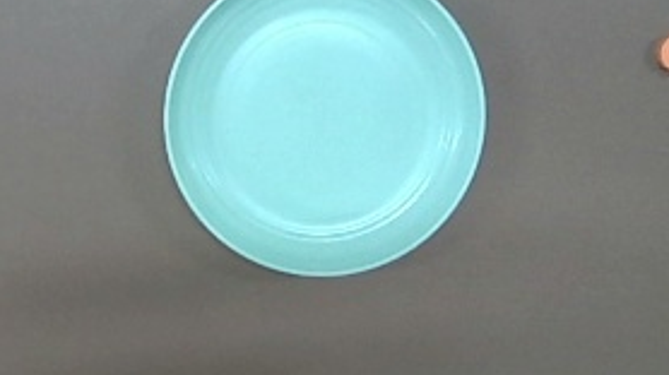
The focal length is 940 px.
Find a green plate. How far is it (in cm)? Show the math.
Pixel: (323, 116)
Edge pixels: (164, 116), (484, 116)
Apparent size = 484 - 164 = 320 px
Real size ≈ 19.7 cm
Distance = focal length * real size / apparent size = 940 * 19.7 / 320 = 57.9 cm
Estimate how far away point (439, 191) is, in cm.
58.5
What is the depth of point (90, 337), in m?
0.62
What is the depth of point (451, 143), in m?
0.58
